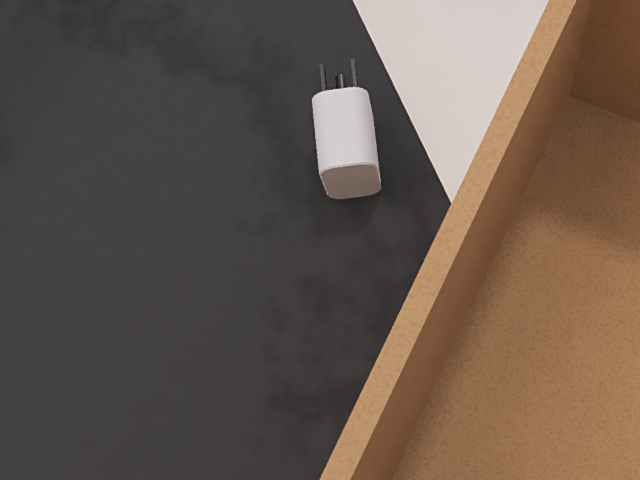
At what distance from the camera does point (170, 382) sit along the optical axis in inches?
16.64

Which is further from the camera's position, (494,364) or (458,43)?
(458,43)

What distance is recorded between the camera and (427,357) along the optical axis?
1.113 ft

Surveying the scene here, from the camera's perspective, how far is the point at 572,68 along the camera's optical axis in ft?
1.297

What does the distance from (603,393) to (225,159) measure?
0.593 feet

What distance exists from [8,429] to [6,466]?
0.015 m

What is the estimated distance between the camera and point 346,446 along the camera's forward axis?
0.943ft

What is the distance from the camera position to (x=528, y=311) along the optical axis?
40.9 centimetres

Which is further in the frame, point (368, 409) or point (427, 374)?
point (427, 374)

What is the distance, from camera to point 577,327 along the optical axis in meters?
0.405

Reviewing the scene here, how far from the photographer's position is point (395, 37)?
0.454 m

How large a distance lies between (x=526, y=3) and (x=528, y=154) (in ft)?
0.346

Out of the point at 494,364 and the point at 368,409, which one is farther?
the point at 494,364

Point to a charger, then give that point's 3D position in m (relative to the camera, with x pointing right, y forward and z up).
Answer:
[345, 139], at (0.010, 0.401, 0.038)

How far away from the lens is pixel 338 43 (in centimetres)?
45.5

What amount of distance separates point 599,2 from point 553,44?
0.054 metres

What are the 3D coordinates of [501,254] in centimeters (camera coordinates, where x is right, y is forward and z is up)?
(7.2, 41.7, -0.6)

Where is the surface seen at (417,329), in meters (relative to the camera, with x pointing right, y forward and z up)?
(0.027, 0.294, -0.025)
